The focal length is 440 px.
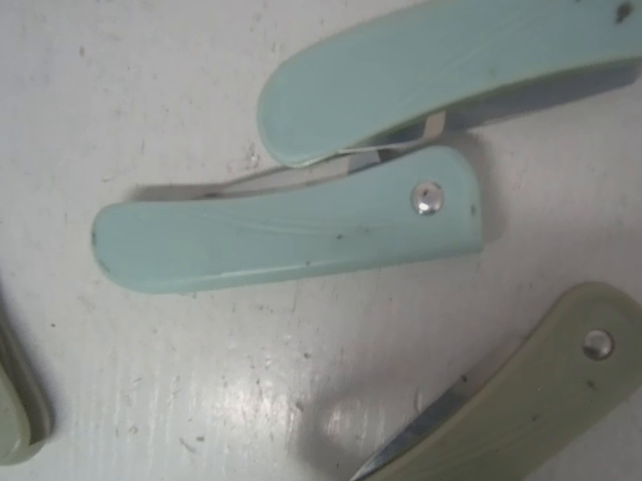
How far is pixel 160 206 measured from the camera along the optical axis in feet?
0.352

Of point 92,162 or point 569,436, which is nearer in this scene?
point 569,436

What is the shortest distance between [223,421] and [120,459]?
0.036m

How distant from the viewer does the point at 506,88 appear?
0.286 feet

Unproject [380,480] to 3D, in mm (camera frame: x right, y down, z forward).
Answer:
(13, 50, 94)

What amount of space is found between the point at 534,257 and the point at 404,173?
1.27 inches

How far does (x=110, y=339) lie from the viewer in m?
0.122

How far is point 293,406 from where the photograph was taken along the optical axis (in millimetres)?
109

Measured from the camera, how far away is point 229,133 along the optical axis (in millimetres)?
108

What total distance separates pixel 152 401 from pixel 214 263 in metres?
0.045

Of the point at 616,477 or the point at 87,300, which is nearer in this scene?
the point at 616,477

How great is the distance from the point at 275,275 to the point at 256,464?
4.9cm

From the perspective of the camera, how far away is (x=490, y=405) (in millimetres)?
88

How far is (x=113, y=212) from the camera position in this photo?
0.111 metres

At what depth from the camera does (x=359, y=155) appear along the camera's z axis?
9.7cm

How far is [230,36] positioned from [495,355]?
9.3 centimetres

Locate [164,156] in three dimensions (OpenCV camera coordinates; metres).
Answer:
(-0.040, -0.020, 0.114)

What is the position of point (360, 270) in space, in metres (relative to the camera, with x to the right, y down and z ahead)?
(0.009, 0.007, 0.101)

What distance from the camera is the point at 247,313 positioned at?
0.361ft

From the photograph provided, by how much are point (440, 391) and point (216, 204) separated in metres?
0.066

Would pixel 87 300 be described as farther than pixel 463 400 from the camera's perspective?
Yes
